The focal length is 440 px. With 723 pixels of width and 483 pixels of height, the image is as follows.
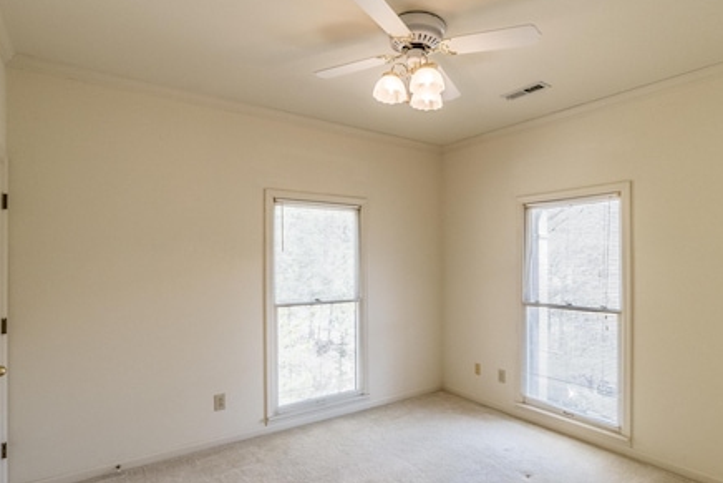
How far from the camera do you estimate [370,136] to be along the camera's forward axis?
14.3ft

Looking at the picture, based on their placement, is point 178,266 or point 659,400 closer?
point 659,400

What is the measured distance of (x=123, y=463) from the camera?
128 inches

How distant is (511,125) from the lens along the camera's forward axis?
13.0ft

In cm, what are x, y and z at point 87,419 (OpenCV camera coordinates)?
(-178, 119, 317)

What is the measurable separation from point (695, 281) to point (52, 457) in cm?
433

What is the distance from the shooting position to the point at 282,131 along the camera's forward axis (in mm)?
3952

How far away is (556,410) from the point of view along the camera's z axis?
11.7 feet

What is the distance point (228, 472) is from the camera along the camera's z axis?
10.3ft

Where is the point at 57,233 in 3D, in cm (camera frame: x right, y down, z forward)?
(-191, -4, 316)

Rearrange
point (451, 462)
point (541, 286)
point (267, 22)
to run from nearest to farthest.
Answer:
point (267, 22)
point (451, 462)
point (541, 286)

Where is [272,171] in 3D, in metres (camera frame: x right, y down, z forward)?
(-0.71, -0.57, 3.90)

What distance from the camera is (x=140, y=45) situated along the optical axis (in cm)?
283

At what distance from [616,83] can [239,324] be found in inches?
133

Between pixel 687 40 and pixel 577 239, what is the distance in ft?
5.38

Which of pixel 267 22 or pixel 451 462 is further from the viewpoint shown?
pixel 451 462

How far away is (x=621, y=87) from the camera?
9.80 feet

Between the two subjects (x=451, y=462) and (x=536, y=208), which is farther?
(x=536, y=208)

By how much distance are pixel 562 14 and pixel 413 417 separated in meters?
3.36

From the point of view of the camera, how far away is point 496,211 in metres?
4.16

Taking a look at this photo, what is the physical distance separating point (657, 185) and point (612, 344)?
1244 millimetres

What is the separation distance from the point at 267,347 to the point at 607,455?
281 centimetres

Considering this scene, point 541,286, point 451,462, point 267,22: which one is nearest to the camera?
point 267,22
